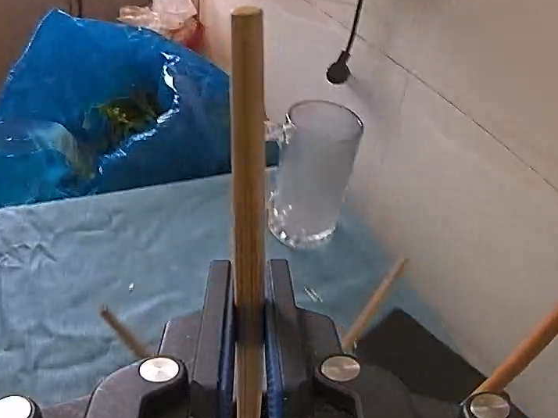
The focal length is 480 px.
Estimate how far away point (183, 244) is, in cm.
52.1
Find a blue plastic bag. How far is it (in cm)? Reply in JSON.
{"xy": [48, 144], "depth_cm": 71.8}
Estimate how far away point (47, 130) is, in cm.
72.2
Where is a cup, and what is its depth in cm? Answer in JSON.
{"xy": [321, 133], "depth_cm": 48.2}
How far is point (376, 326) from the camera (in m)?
0.450
